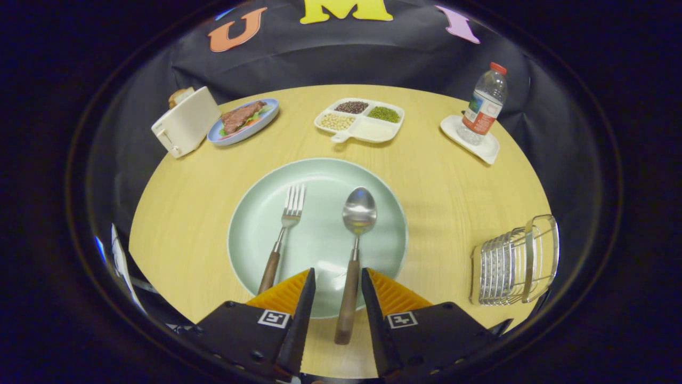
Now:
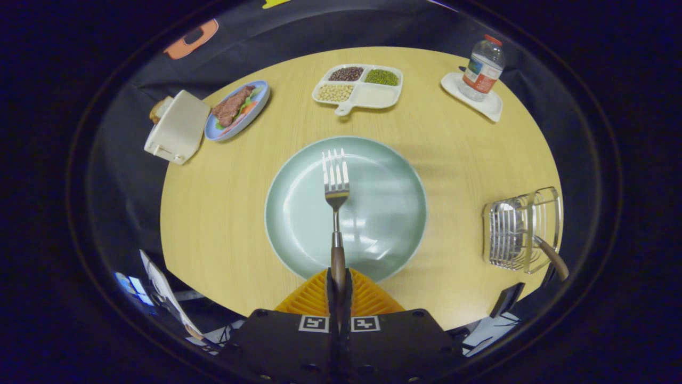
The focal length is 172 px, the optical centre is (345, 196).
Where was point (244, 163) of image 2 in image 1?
[232, 171]
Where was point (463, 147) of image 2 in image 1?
[454, 186]
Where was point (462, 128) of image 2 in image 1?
[455, 168]
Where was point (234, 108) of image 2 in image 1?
[241, 118]
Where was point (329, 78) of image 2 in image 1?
[335, 108]
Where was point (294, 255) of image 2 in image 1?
[248, 272]
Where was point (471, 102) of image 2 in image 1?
[467, 145]
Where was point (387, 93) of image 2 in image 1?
[386, 128]
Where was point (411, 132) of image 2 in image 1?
[402, 167]
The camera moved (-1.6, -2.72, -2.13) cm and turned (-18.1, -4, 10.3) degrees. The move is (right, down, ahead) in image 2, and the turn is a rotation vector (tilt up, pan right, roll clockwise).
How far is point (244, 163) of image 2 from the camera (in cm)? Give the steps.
In image 1: (232, 171)
Lens distortion: too large to triangulate
Depth by eye ≈ 27.1 cm
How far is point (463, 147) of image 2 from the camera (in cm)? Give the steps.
In image 1: (454, 186)
Lens distortion: too large to triangulate
Depth by eye ≈ 21.7 cm
